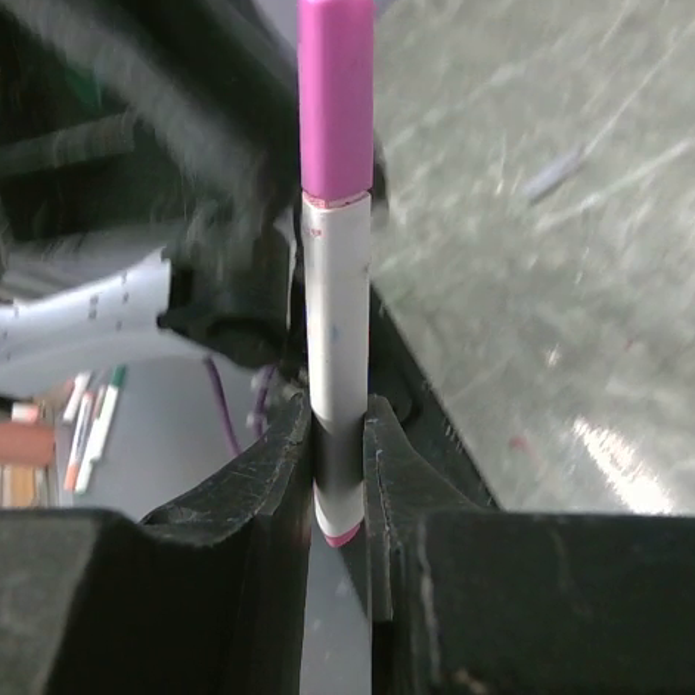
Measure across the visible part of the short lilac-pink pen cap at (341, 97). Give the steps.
Physical size ≈ 1.1 cm
Edge pixels: (300, 97), (372, 97)
Size in pixels = 372 - 300 = 72 px
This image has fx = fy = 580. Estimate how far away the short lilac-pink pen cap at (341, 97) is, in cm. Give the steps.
Distance from the camera = focal length · physical size / size in pixels = 580 · 1.1 / 72 = 8.9 cm
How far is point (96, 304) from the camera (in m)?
0.386
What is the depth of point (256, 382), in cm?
51.8
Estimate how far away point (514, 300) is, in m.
0.366
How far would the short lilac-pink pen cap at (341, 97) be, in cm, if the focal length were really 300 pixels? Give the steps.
Distance from the camera = focal length · physical size / size in pixels = 300 · 1.1 / 72 = 4.6 cm
